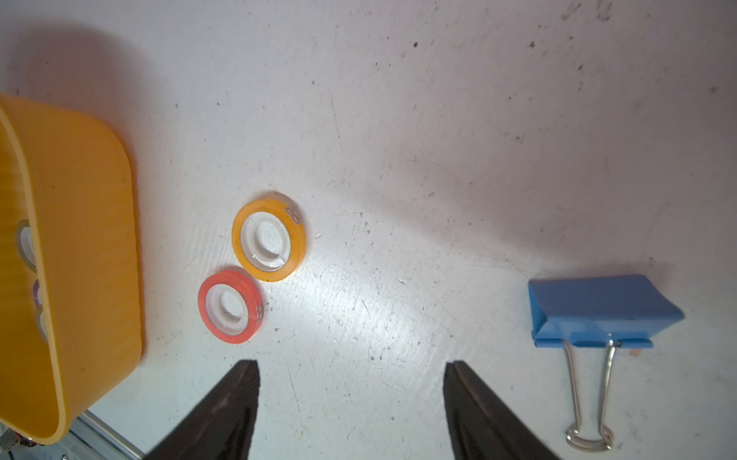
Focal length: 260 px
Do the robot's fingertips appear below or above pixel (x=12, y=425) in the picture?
The robot's fingertips appear above pixel (x=12, y=425) in the picture.
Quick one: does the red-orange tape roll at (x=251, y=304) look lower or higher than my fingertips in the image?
In the image, the red-orange tape roll at (x=251, y=304) appears higher than the fingertips.
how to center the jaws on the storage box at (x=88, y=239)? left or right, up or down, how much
19.1 centimeters left and 0.2 centimeters up, roughly.
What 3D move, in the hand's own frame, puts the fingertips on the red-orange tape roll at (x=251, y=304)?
You'd move 8.1 centimeters left, 4.4 centimeters down and 8.5 centimeters forward.
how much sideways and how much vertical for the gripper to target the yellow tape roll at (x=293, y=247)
Move 4.5 centimeters left and 0.1 centimeters up.
